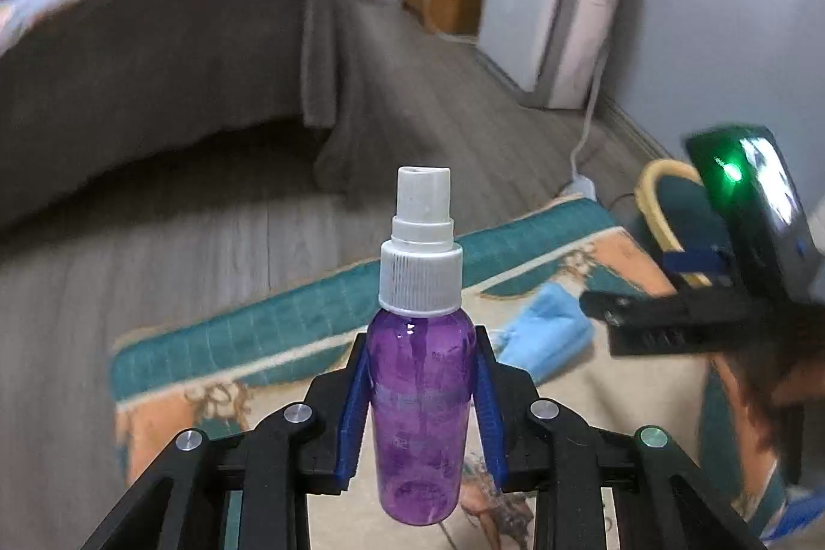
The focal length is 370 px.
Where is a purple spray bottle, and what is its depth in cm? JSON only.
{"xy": [421, 340], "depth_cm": 9.6}
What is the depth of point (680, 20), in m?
0.631
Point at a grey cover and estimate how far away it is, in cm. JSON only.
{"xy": [244, 31], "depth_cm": 45.9}
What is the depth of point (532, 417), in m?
0.074
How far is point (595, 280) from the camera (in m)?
0.315
